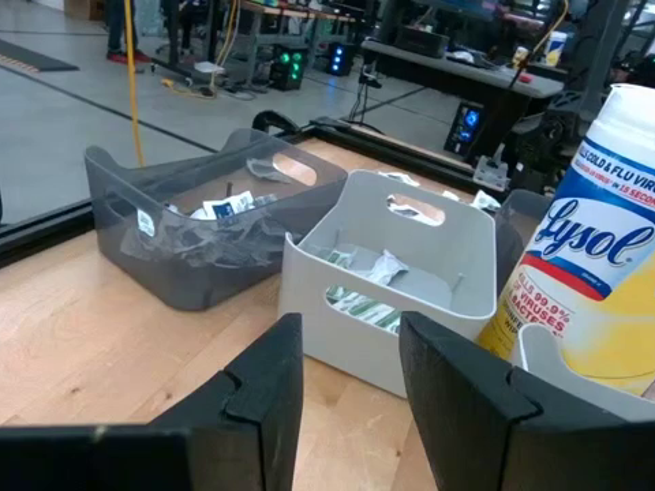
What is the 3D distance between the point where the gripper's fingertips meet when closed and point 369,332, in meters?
0.167

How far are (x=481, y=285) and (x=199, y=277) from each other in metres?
0.207

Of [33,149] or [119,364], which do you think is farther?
[33,149]

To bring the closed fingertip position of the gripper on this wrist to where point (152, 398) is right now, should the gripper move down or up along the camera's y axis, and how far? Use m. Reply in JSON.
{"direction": "down", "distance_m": 0.067}

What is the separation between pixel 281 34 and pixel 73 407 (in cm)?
438.8

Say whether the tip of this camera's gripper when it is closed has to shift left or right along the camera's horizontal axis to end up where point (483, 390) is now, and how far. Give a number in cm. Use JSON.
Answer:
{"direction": "right", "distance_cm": 1.8}

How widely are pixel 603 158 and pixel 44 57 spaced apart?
413.7 cm

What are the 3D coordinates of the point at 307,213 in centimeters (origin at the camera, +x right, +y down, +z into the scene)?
(-1.7, -2.7, 36.9)

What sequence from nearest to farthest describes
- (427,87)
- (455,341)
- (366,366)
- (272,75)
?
(455,341)
(366,366)
(427,87)
(272,75)

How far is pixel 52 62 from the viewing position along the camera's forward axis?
3.290 m

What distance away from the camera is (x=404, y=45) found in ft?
3.601

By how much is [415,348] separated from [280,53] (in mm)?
4342

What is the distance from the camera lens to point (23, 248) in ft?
1.052

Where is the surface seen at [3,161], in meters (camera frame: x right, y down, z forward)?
(-1.478, -0.383, 1.934)

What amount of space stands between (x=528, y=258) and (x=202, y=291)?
0.220 metres

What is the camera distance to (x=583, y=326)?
0.266m

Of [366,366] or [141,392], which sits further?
[366,366]

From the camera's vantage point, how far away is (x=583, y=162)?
0.836ft

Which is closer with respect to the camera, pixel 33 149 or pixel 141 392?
pixel 141 392

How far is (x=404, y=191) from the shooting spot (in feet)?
1.382

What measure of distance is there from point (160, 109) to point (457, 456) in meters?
3.266

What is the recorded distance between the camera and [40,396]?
0.228 meters

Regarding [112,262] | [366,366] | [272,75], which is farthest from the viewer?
[272,75]

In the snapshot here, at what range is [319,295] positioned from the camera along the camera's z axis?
277 mm

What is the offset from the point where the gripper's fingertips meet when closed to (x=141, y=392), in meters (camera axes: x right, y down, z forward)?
(-0.112, 0.064, 0.137)

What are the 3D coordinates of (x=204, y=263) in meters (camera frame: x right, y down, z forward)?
(-0.084, 0.012, 0.295)

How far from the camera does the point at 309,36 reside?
4366mm
